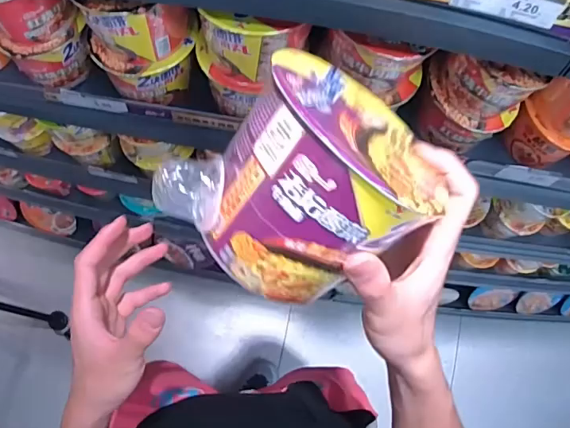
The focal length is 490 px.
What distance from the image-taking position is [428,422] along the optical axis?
0.37 m

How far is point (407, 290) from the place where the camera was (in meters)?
0.32

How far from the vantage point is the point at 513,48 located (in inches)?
18.34

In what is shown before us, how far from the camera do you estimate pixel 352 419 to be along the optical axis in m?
0.57

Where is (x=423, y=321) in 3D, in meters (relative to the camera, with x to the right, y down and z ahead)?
(0.099, 0.076, 0.330)

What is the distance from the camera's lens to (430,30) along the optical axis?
427 mm

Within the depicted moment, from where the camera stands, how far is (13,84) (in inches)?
24.20

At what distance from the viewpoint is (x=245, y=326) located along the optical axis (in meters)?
1.48

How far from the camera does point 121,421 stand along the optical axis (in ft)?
2.14

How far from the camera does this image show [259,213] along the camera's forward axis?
27.5cm
